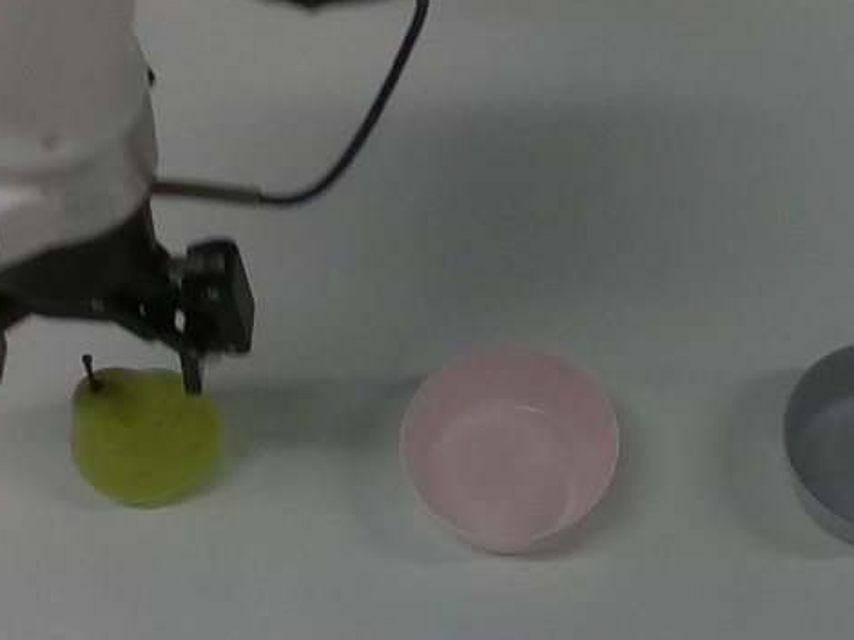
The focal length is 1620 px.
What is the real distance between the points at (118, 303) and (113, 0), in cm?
19.7
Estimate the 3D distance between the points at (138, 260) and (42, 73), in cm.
15.0
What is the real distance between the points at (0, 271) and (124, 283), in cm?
5.0
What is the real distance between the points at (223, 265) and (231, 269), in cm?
1.0
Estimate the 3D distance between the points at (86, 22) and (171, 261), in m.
0.188
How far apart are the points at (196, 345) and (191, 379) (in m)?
0.034
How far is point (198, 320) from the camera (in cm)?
76.1
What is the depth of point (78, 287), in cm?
66.7
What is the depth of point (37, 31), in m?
0.525
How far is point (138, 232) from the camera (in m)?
0.671
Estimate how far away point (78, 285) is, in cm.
66.6
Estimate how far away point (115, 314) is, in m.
0.715
